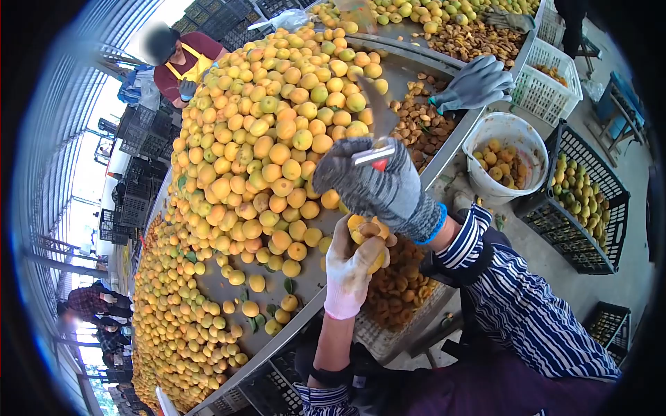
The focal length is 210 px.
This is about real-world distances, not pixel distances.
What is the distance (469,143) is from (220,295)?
3.045 ft

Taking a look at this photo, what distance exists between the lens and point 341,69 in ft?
1.482

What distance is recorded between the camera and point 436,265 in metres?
0.257

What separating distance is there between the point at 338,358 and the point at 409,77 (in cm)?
64.6

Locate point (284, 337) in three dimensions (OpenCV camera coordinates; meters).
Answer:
(-0.125, 0.278, 0.416)

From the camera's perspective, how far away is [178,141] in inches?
19.09

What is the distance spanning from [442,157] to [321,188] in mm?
286

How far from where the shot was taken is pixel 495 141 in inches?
22.86

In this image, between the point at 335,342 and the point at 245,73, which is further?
the point at 245,73

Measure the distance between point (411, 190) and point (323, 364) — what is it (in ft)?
0.938

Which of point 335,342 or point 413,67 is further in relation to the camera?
point 413,67

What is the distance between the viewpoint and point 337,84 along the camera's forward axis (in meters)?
0.478

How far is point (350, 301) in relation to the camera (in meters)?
0.254

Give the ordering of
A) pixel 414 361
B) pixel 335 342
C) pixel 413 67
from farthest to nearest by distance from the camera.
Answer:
pixel 414 361, pixel 413 67, pixel 335 342

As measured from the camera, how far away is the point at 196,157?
492 mm

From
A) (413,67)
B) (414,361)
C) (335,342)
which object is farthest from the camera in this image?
(414,361)

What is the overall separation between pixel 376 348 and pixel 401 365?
10.99 inches

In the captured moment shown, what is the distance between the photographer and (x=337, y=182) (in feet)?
0.526

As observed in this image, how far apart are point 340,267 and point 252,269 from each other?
0.394 metres

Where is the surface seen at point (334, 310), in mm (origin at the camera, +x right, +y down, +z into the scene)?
(-7, 126, 262)

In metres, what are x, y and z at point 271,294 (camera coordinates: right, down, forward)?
(-0.178, 0.209, 0.516)

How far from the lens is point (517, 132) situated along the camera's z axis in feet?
1.597
